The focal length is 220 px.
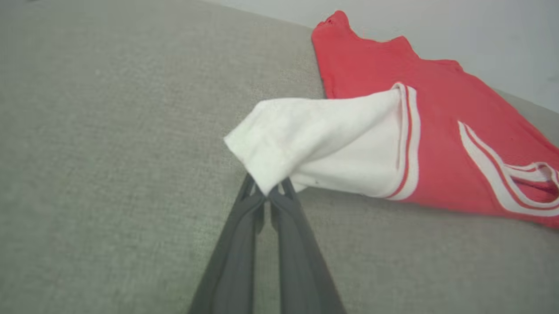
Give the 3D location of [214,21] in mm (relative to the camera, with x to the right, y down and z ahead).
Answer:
(-90, -187, 287)

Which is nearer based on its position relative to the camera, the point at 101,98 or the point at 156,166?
the point at 156,166

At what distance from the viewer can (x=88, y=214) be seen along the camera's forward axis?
0.405ft

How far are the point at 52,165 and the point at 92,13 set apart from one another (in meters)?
0.23

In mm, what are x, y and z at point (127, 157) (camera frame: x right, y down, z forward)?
(-105, 0, 145)

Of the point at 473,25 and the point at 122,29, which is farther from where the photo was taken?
the point at 473,25

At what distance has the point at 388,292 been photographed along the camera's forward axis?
138 millimetres

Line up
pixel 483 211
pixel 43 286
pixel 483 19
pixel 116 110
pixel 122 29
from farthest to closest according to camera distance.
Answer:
pixel 483 19, pixel 122 29, pixel 483 211, pixel 116 110, pixel 43 286

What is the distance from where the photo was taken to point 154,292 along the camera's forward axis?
11.3cm

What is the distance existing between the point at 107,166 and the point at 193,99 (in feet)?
0.27

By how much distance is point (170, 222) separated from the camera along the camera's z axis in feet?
0.43

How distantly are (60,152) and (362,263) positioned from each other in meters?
0.21

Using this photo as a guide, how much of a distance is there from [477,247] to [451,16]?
22.22 inches

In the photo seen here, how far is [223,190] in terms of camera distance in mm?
147

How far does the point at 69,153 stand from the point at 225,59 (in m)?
0.16

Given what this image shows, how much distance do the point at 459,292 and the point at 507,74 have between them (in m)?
0.74

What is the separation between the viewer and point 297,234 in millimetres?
66

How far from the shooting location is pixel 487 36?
1.647 feet

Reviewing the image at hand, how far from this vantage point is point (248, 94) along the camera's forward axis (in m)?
0.20

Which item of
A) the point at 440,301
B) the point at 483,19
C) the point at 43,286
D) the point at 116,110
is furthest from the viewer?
the point at 483,19

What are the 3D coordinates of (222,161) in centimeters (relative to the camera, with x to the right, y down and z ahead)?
(-4.2, 0.3, 15.7)

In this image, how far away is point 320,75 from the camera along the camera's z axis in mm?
251

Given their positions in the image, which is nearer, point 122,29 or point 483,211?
point 483,211
